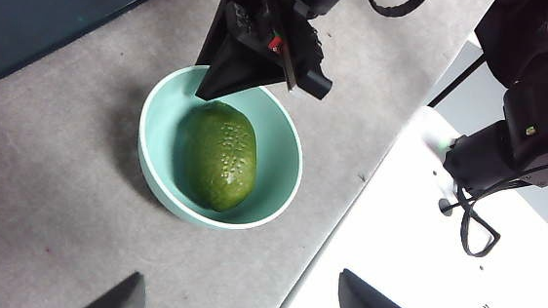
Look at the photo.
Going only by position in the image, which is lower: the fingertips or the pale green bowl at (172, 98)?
The fingertips.
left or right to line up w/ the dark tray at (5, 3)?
Left.
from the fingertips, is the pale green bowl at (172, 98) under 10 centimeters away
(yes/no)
No.
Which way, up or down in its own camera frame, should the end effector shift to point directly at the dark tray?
Up.
